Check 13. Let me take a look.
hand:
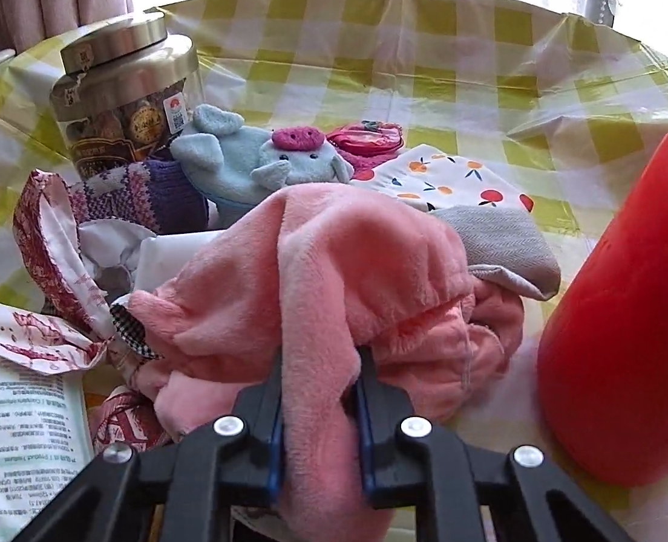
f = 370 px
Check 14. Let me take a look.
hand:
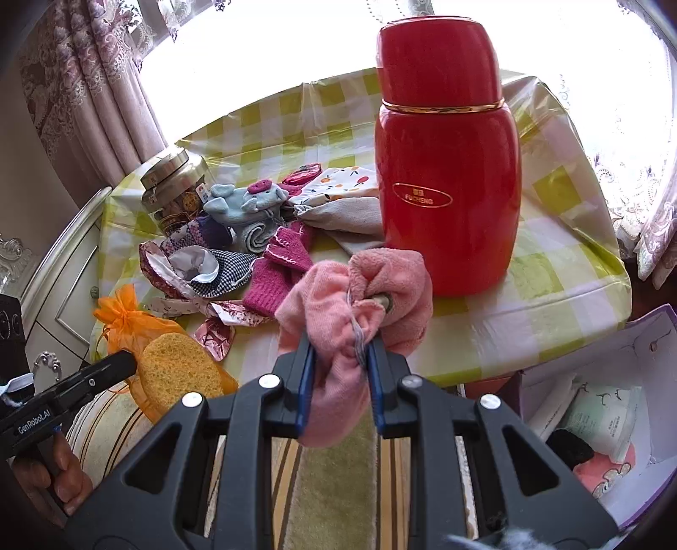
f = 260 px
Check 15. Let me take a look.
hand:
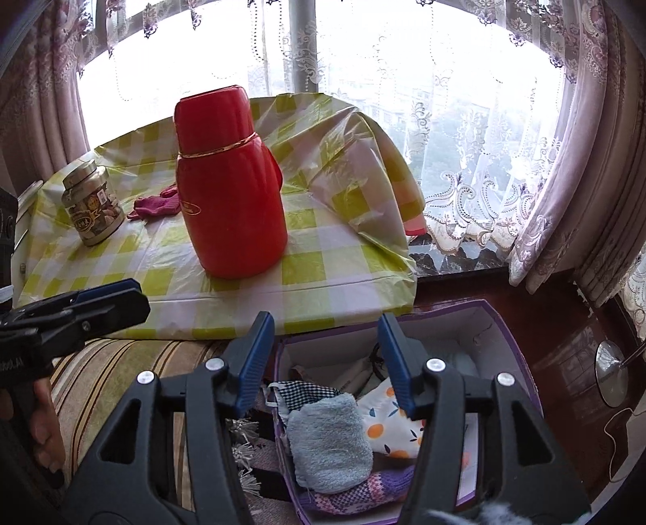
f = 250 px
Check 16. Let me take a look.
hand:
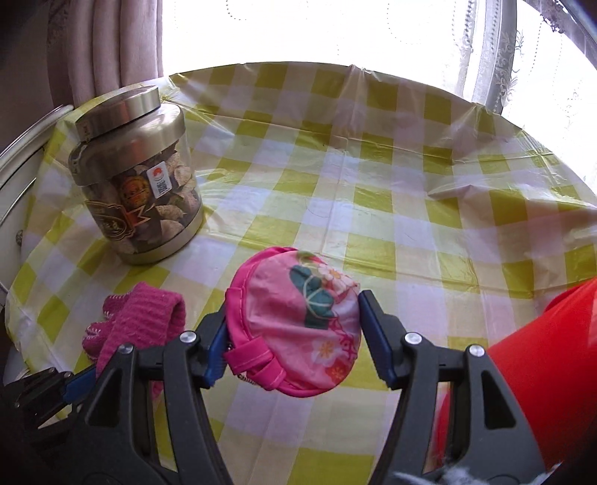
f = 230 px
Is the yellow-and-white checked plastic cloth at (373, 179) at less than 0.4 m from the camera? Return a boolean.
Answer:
True
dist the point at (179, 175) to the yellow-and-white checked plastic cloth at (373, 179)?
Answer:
Best guess: 0.271 m.
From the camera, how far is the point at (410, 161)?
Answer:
It's roughly 0.349 m from the lens.
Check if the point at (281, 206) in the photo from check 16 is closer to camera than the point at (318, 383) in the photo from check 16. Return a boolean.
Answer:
False
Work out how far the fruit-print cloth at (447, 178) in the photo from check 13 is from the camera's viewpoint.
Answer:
I'd estimate 0.285 m.
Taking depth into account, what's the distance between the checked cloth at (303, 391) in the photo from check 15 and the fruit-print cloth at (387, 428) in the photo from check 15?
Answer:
They're about 0.100 m apart.
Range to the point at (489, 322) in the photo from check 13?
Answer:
I'd estimate 0.171 m.
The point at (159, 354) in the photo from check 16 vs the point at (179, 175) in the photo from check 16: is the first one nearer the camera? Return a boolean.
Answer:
True
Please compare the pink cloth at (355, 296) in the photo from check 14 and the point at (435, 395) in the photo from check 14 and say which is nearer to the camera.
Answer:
The point at (435, 395) in the photo from check 14, I think.
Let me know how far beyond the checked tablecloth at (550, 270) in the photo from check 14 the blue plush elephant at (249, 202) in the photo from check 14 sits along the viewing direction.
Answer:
0.127 m, approximately.
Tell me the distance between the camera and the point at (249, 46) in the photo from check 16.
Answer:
About 0.367 m.
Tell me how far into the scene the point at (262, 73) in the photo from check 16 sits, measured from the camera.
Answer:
Estimated at 0.369 m.
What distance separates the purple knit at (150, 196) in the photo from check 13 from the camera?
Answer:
It's roughly 0.243 m from the lens.
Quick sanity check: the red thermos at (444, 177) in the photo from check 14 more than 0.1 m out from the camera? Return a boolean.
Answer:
True
